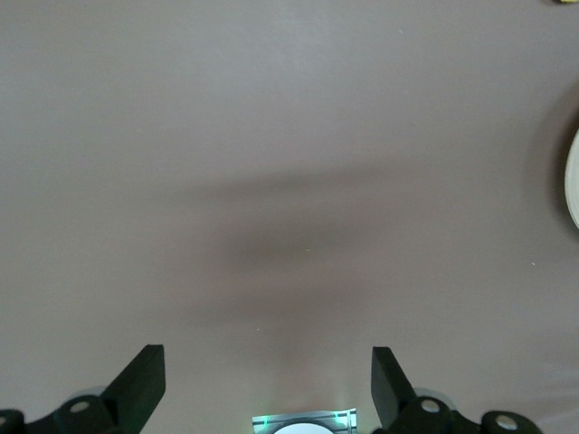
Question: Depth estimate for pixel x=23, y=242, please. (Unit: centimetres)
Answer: 52.3 cm

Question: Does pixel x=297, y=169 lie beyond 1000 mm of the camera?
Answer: No

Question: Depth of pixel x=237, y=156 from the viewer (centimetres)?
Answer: 48.6 cm

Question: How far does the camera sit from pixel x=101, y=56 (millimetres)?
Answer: 445 mm

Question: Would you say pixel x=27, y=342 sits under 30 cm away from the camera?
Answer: No

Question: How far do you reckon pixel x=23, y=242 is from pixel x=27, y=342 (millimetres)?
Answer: 182 mm

